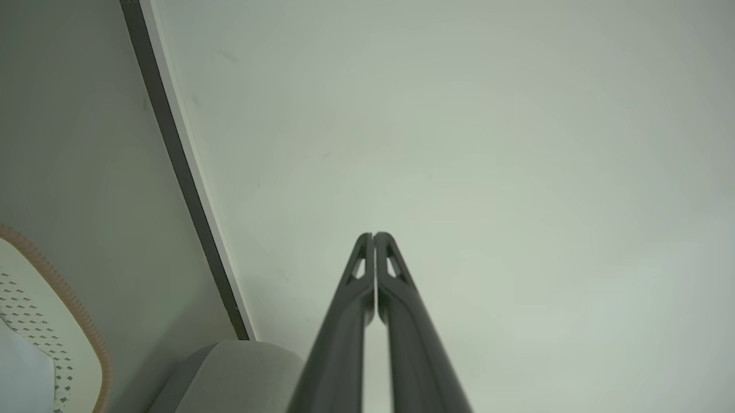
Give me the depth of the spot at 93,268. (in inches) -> 18.6 inches
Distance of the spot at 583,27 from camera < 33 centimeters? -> no
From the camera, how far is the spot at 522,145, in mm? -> 613 millimeters
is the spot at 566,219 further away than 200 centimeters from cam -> no
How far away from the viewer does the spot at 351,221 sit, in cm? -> 72.7 centimeters
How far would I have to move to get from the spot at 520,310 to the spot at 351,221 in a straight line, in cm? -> 59.1 centimeters
